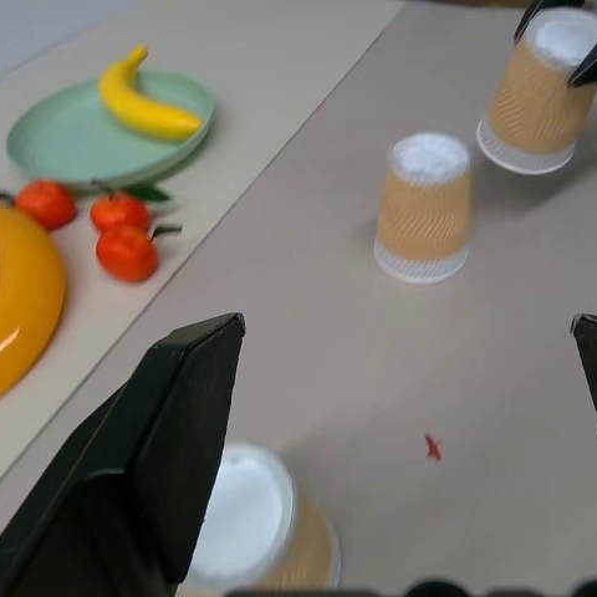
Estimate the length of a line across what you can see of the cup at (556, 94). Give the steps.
Actual size: about 6.1 cm
Opposite edges: (506, 70), (589, 110)
Apparent size = sqrt((589 - 506)^2 + (110 - 70)^2) = 92 px
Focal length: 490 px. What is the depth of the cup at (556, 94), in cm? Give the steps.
Distance = focal length * actual size / apparent size = 490 * 6.1 / 92 = 32.5 cm
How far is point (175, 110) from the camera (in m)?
0.450
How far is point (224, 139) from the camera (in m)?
0.480
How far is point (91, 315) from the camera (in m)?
0.344
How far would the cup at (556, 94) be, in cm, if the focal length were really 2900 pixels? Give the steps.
Distance = focal length * actual size / apparent size = 2900 * 6.1 / 92 = 192.3 cm
